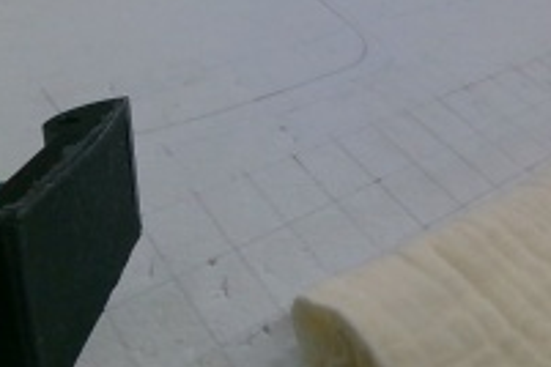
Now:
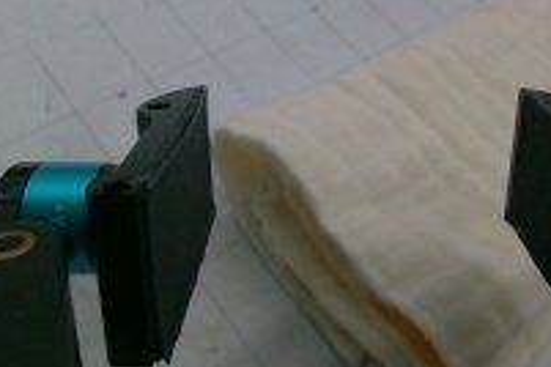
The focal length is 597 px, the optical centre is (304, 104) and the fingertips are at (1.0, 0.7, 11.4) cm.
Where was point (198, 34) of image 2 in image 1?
[277, 205]
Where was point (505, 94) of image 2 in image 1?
out of view
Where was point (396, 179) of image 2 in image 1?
[455, 347]
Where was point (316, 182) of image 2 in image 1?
[384, 349]
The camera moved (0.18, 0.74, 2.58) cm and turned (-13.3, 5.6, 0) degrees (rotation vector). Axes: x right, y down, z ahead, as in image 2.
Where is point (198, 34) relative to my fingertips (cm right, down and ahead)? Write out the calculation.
In image 1: (277, 205)
Lens distortion: small
Corrected for the turn = (277, 205) rotated by (13.3, -5.6, 0) degrees = (219, 66)
Shift in y = 66 - 34 = 32 px
Pixels from centre = 66 - 104 = -38 px
Depth = (focal length * move down - pixels from centre * move ahead) / shift = (597 * 0.74 - (-38) * 2.58) / 32 = (441.78 - (-98.04)) / 32 = 539.82 / 32 = 16.9 cm
Right of the camera = (x - centre x) * depth / focal length = (198 - 304) * 16.9 / 597 = -3.0 cm
Down from the camera = (y - centre y) * depth / focal length = (34 - 104) * 16.9 / 597 = -2.0 cm
From the fingertips = (right, down, depth) - fingertips = (-3.0, -2.0, 16.9) - (1.0, 0.7, 11.4) = (-4.0, -2.7, 5.5) cm
Between the fingers? no
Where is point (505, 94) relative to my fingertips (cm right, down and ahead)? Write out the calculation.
In image 1: out of view, so can't triangulate
Depth ~ 15.7 cm
Right of the camera = (x - centre x) * depth / focal length = (505 - 304) * 15.7 / 597 = 5.3 cm
Down from the camera = (y - centre y) * depth / focal length = (94 - 104) * 15.7 / 597 = -0.3 cm
From the fingertips = (right, down, depth) - fingertips = (5.3, -0.3, 15.7) - (1.0, 0.7, 11.4) = (4.3, -1.0, 4.3) cm
Between the fingers? no
